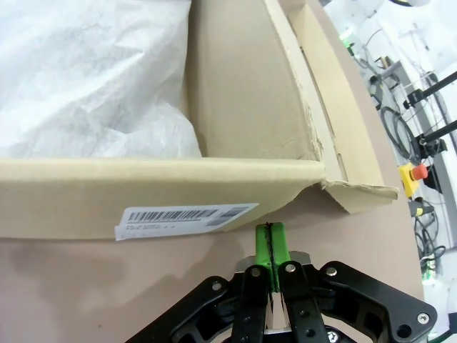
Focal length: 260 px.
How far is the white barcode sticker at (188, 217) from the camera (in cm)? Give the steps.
Real span: about 5.1 cm
Edges: (119, 224), (243, 213)
Span in pixels = sqrt((243 - 119)^2 + (224 - 213)^2) = 124 px
Depth = focal length * real span / span in pixels = 260 * 5.1 / 124 = 10.7 cm
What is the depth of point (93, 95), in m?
0.097
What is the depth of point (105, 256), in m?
0.149
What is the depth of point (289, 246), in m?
0.219
